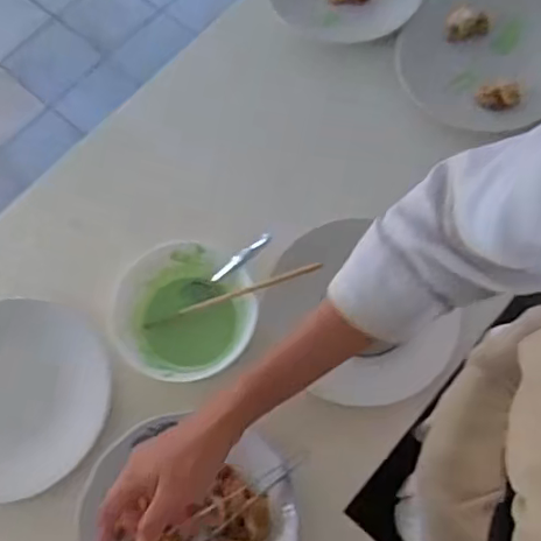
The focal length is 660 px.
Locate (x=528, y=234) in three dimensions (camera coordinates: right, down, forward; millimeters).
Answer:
(151, -21, 380)

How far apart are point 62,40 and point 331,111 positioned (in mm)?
1200

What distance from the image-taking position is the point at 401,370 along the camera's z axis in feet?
2.111

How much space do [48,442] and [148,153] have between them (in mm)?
348

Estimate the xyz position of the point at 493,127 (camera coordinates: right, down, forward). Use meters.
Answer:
(0.260, -0.166, 0.763)

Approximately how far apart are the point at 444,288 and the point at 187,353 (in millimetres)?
337

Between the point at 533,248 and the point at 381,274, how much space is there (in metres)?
0.095

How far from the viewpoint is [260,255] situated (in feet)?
2.175

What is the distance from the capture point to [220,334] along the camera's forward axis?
694mm

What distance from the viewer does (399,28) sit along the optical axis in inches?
31.75

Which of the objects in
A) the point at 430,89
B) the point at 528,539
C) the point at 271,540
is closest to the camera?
the point at 528,539

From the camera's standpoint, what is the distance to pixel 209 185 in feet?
2.728

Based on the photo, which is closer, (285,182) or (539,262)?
(539,262)

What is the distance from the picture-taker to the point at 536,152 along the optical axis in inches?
14.07

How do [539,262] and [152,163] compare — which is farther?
[152,163]

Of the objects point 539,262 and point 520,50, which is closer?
point 539,262

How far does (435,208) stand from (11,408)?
482 mm

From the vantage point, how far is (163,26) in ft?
5.851

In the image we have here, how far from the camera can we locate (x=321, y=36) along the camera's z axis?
824mm

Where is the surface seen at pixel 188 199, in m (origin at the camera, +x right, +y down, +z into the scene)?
(-0.103, -0.089, 0.844)

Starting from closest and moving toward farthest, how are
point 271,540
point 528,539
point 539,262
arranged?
1. point 528,539
2. point 539,262
3. point 271,540

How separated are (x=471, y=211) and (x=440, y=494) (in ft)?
0.704

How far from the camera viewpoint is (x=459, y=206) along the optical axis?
16.29 inches
